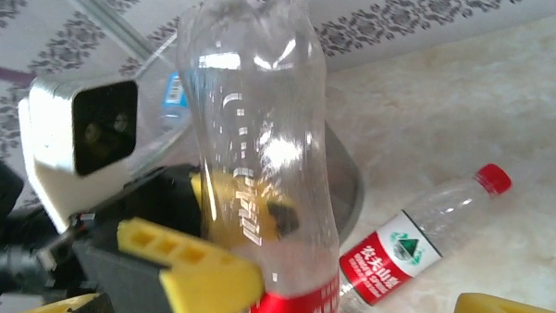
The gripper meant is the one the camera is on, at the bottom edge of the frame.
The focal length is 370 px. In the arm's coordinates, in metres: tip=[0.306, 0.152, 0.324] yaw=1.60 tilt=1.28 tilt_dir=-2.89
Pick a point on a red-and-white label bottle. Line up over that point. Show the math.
Red-and-white label bottle: pixel (406, 246)
Spot straight below the gripper: below the image
Offset right in the image ≈ -0.031 m
Offset up in the image ≈ 0.160 m
Image right, in the arm's axes = (cos(yaw), sin(yaw)) = (cos(1.60), sin(1.60)) = (-0.029, 1.000)
Image up, in the arm's axes = (-sin(yaw), cos(yaw)) = (-1.000, -0.029)
Move = offset right × image right + offset up × image up = -0.031 × (-0.029, 1.000) + 0.160 × (-1.000, -0.029) = (-0.159, -0.036) m
Goal = tip + move = (0.306, 0.152) + (-0.159, -0.036) = (0.147, 0.116) m
Distance to move = √((-0.159)² + (-0.036)²) = 0.163 m
Already lined up (within 0.02 m)? 0.163 ≥ 0.02, so no
